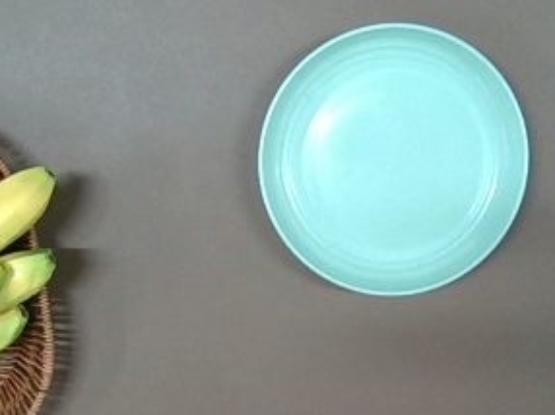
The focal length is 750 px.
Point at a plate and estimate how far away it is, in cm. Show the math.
Position in the image: (392, 159)
Endpoints: (259, 159), (530, 159)
Size in pixels = 530 − 259 = 271 px
Real size ≈ 20.1 cm
Distance = focal length × real size ÷ size in pixels = 750 × 20.1 ÷ 271 = 55.6 cm
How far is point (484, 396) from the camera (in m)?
0.61
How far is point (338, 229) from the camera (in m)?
0.58
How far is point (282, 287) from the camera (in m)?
0.60
